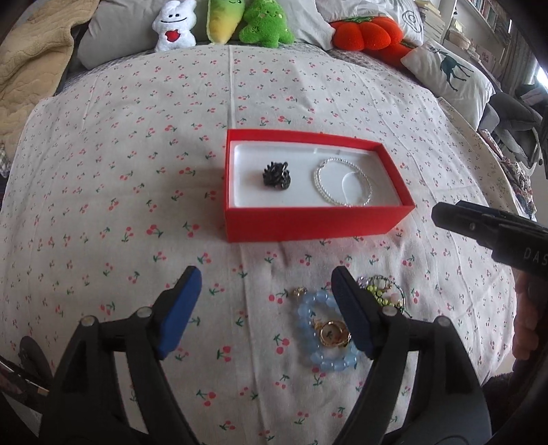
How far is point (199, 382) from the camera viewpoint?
0.121 meters

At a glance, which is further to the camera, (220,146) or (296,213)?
(220,146)

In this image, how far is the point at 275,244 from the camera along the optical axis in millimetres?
194

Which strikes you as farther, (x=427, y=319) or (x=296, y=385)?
(x=427, y=319)

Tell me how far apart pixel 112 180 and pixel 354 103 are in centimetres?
42.9

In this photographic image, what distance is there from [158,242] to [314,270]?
0.475 ft

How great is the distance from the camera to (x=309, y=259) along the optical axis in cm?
18.8

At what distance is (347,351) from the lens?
146 millimetres

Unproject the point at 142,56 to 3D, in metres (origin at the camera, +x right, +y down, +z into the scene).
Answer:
(-0.269, -0.349, 0.304)

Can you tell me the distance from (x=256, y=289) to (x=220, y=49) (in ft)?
1.527

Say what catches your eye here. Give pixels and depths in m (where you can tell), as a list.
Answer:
- blue bead bracelet (313, 345)
- open red box (308, 224): 0.171 m
- black hair clip (276, 176): 0.176 m
- silver bead bracelet (342, 184)

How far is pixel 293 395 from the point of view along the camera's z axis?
0.122m

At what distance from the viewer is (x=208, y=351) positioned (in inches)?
5.39

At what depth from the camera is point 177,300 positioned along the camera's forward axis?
7.9cm

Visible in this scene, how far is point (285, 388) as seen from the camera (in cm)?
12.5

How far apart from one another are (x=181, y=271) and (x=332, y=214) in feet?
0.438

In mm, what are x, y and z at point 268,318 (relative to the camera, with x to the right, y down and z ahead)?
(3, 84, 158)
